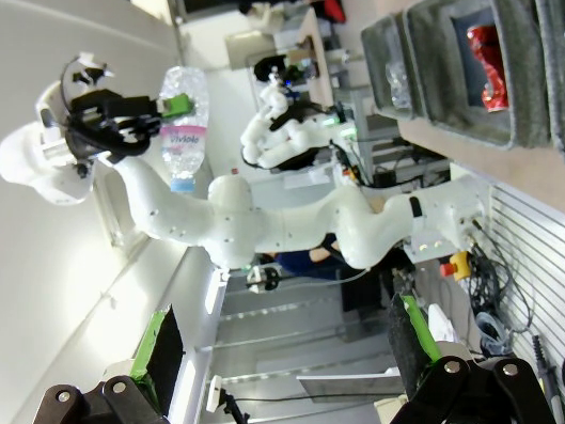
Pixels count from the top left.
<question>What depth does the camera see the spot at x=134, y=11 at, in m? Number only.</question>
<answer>4.595</answer>
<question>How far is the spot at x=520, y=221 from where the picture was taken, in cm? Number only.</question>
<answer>75.3</answer>
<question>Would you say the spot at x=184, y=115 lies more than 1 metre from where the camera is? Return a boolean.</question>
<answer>false</answer>
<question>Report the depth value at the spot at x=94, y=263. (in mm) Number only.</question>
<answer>2608</answer>
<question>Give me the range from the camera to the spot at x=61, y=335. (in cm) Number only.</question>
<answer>197.9</answer>
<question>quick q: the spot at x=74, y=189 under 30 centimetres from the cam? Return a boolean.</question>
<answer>false</answer>
